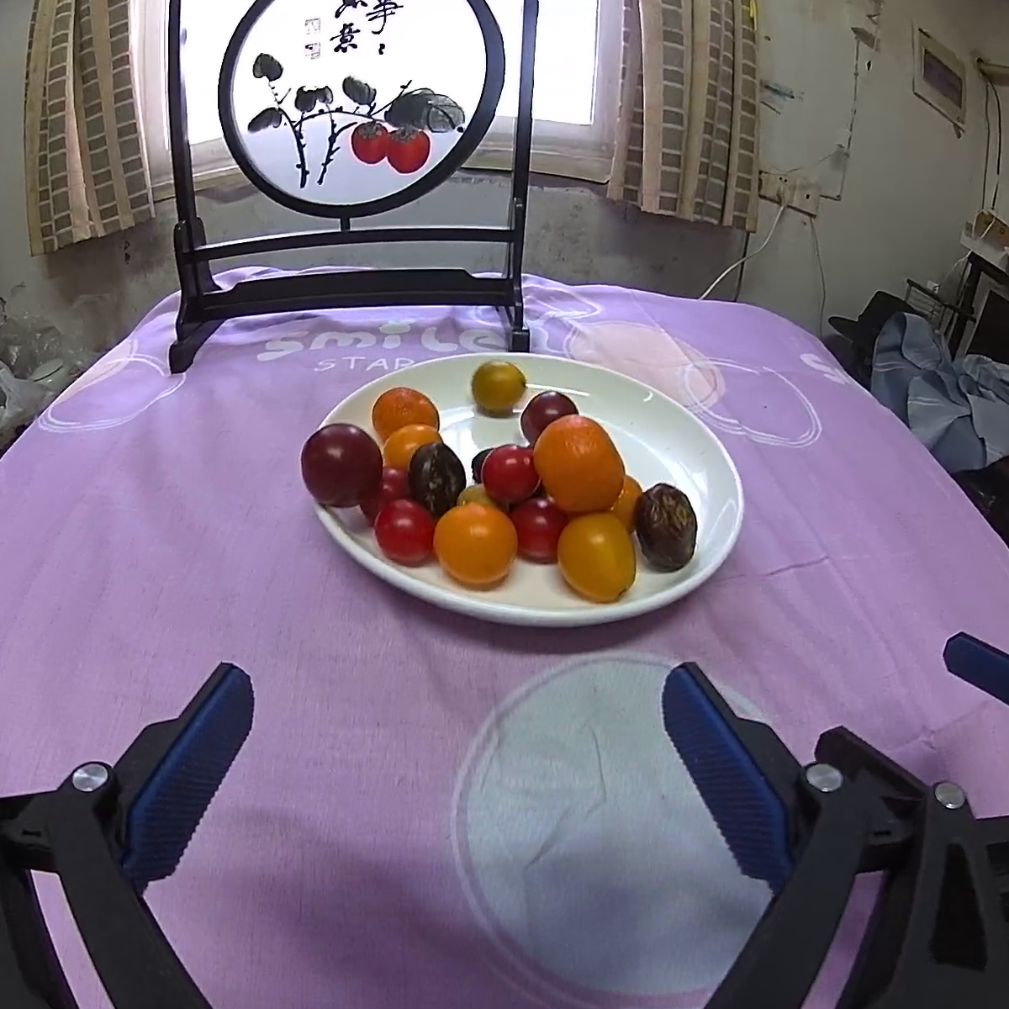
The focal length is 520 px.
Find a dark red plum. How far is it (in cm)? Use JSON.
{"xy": [340, 464], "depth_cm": 23.5}
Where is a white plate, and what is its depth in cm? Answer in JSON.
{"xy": [684, 446], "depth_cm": 32.4}
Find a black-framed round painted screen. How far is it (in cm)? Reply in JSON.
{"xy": [364, 92], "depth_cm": 34.0}
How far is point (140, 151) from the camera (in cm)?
71.4
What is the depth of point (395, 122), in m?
0.356
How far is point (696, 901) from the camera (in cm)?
14.1
